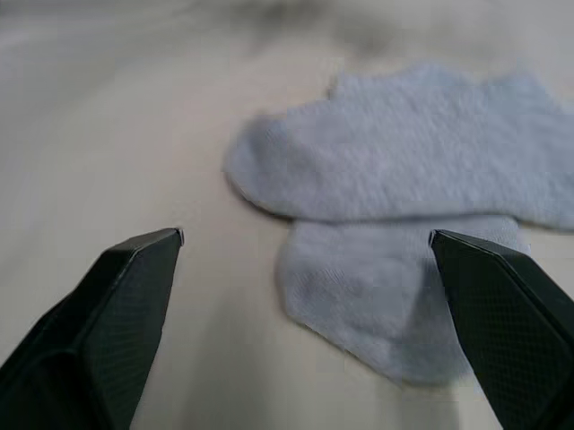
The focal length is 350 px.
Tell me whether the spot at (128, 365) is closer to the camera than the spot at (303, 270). Yes
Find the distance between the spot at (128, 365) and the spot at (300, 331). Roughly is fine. Approximately 5 cm.
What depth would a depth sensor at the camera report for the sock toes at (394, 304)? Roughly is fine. The sock toes at (394, 304) sits about 11 cm away.
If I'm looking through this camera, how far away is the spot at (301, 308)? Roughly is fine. Roughly 11 cm from the viewpoint.
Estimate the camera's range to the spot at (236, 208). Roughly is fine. It's 14 cm away.
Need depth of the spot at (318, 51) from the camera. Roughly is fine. Approximately 24 cm.
